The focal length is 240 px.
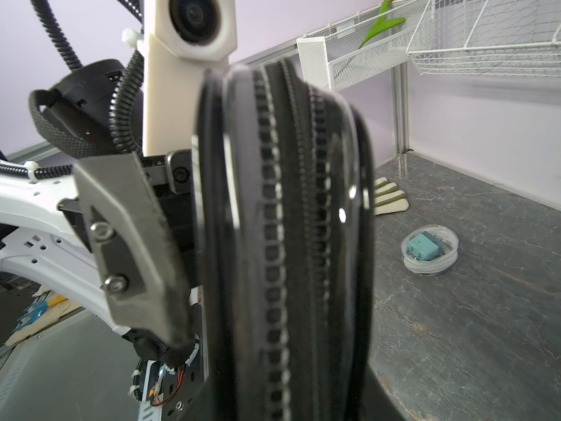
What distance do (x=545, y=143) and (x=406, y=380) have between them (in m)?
0.49

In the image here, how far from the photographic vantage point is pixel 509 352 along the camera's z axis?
1.028 ft

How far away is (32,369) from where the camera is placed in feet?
1.90

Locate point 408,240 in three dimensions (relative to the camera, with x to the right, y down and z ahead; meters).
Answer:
(0.255, 0.055, 0.462)

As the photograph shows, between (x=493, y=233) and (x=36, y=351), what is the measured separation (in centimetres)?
108.2

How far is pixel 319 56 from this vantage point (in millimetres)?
489

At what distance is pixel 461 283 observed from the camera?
0.40 meters

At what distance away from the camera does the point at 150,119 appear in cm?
9.8

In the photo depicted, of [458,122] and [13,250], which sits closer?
[13,250]

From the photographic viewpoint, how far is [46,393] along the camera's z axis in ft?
1.69

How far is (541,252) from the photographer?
0.39 metres

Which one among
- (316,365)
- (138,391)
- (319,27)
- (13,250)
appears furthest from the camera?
(319,27)

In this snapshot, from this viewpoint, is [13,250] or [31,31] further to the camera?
[31,31]

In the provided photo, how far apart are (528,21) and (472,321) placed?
0.47 m

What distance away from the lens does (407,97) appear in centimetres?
69.8

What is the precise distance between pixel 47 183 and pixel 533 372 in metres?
0.58

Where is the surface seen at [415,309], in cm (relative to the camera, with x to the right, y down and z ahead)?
(22.9, 15.6, 39.5)

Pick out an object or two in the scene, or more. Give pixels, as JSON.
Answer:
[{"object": "small clear tub", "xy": [453, 252]}]
